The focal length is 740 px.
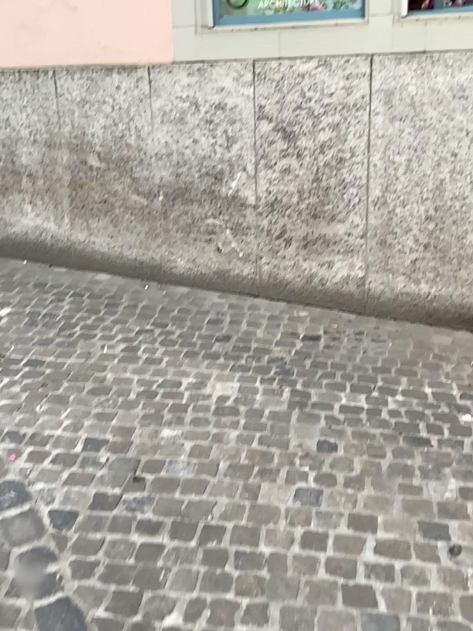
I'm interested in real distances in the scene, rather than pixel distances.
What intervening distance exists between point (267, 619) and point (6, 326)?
230 cm

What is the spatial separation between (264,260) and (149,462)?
179 cm

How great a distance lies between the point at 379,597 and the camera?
6.57 feet

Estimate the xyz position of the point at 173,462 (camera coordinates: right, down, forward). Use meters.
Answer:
(-0.22, 0.51, 2.62)

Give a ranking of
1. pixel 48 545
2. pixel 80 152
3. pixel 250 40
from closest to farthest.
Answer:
pixel 48 545, pixel 250 40, pixel 80 152

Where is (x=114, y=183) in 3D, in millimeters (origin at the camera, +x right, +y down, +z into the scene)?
(-721, -781, 4391)

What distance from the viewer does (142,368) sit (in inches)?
131

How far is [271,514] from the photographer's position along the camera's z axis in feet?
7.70

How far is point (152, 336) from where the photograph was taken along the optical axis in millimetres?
3646

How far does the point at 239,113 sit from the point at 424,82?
3.23ft

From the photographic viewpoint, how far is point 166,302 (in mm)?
4089

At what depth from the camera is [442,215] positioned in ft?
12.1

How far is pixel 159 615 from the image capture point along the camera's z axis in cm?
198

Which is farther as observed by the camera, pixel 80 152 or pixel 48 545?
pixel 80 152

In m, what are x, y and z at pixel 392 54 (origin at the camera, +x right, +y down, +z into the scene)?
(0.76, -1.27, 3.57)

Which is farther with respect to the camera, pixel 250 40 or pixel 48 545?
pixel 250 40

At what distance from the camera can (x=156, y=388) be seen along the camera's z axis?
314cm

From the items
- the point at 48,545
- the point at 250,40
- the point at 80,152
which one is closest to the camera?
the point at 48,545

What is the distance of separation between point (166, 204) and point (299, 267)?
2.84 ft

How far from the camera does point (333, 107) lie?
148 inches

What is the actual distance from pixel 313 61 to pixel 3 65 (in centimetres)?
194

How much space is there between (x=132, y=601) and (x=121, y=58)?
10.1 ft
